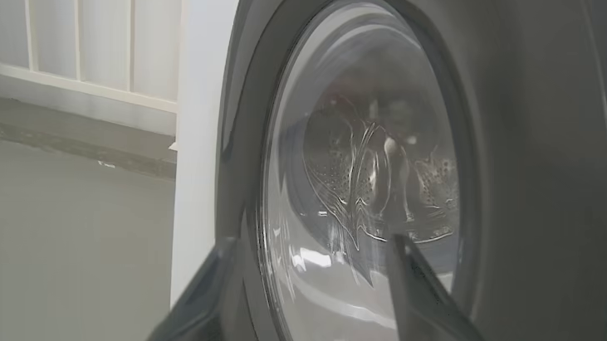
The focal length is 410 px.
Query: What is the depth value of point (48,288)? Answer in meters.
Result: roughly 0.815 m
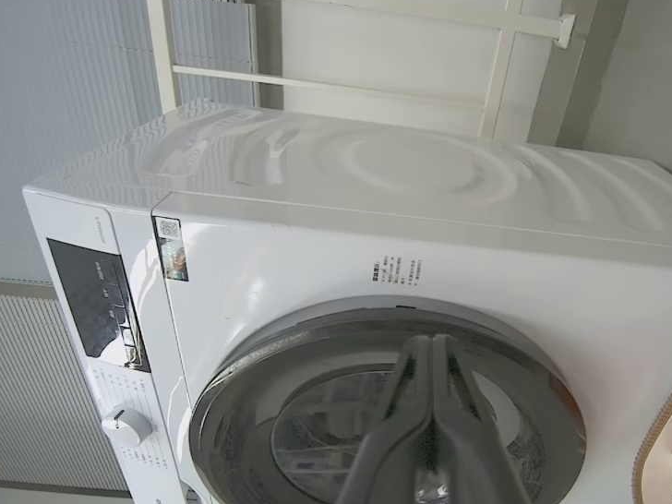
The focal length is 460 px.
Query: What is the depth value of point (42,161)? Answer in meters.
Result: roughly 1.406 m
